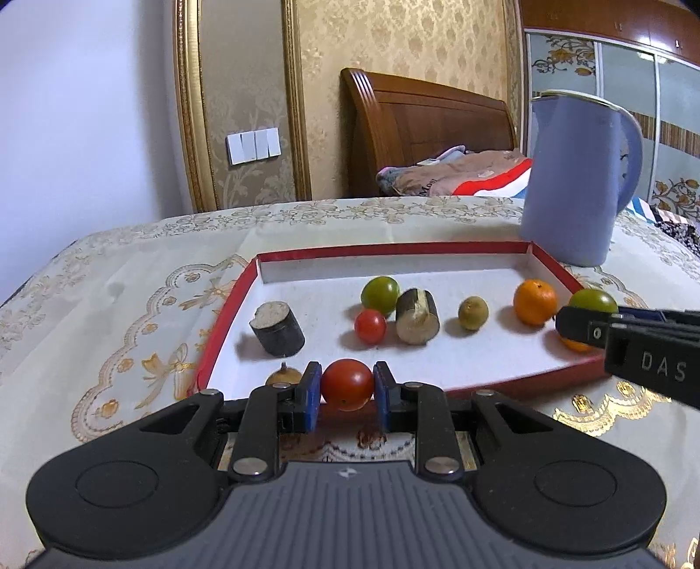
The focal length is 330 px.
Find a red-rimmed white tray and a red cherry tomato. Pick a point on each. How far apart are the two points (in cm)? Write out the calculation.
Red-rimmed white tray: at (521, 360), depth: about 23.2 cm
Red cherry tomato: at (370, 323), depth: about 25.4 cm
Difference across the image: about 12.5 cm
Depth difference = 25.4 - 23.2 = 2.2 cm
Total distance = sqrt(difference across the image^2 + depth difference^2) = sqrt(12.5^2 + 2.2^2) = 12.7 cm
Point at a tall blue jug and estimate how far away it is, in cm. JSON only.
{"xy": [574, 198], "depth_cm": 34.0}
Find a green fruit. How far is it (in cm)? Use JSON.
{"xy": [472, 313], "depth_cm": 25.5}
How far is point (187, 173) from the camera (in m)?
0.768
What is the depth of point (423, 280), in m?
0.338
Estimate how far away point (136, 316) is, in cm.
30.7
